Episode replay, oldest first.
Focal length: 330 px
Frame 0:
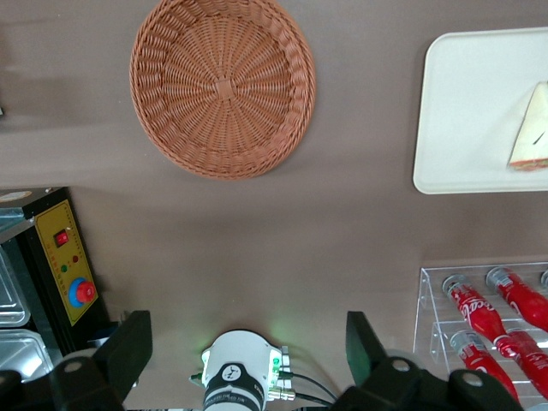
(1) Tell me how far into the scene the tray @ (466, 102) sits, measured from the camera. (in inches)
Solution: roughly 22.1 inches
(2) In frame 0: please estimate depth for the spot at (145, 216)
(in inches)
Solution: roughly 26.4 inches
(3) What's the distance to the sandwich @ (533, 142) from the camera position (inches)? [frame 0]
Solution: roughly 22.6 inches
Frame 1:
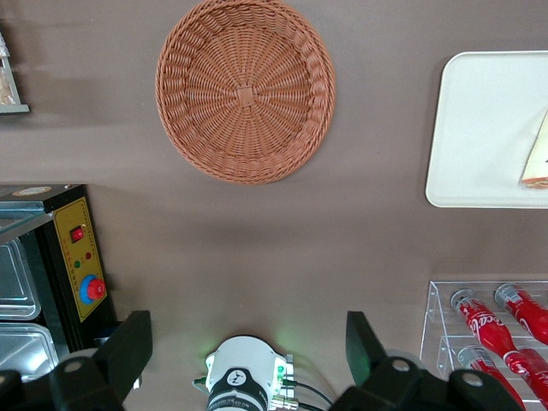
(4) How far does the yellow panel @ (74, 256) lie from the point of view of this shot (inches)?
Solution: roughly 24.5 inches
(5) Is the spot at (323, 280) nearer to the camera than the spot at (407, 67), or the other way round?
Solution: the spot at (407, 67)
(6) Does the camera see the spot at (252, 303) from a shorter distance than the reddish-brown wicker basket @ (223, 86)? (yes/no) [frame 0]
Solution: no
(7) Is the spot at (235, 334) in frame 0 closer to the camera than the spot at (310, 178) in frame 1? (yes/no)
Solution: no
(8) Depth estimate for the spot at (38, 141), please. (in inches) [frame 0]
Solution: roughly 24.6 inches
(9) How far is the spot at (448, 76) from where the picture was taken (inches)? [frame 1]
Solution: roughly 21.9 inches
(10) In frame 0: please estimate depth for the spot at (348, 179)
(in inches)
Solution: roughly 24.5 inches
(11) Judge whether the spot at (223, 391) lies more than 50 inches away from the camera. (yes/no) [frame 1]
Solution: no
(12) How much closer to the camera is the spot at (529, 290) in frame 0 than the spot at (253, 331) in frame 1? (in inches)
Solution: 6.6 inches
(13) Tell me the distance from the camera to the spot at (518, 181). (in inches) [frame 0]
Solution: roughly 23.8 inches
